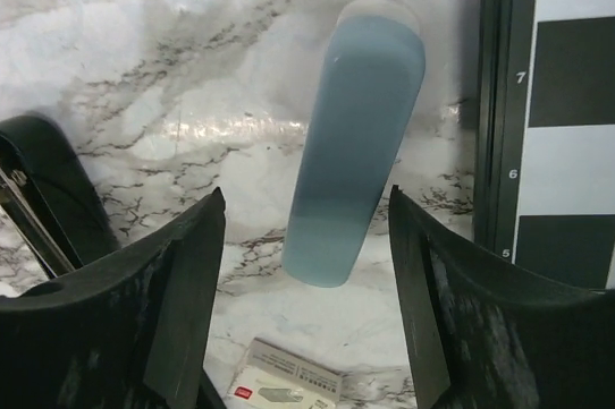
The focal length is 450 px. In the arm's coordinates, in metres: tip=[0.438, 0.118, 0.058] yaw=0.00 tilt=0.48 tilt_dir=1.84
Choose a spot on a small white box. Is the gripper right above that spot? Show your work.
Small white box: at (277, 382)
Where the gripper would land: (305, 202)
Error right in the image ≈ -0.025 m
Error up in the image ≈ -0.129 m
Image right, in the arm's axes = (cos(yaw), sin(yaw)) = (cos(0.00), sin(0.00)) = (1.000, 0.000)
Image up, in the arm's axes = (-sin(yaw), cos(yaw)) = (0.000, 1.000)
Move = error right * image right + error up * image up = -0.025 * (1.000, 0.000) + (-0.129) * (0.000, 1.000) = (-0.025, -0.129) m
Goal = tip + move = (0.438, 0.118) + (-0.025, -0.129) = (0.413, -0.011) m
Length of the move = sqrt((-0.025)^2 + (-0.129)^2) = 0.131 m
Lined up (within 0.02 m)? 0.131 >= 0.02, so no
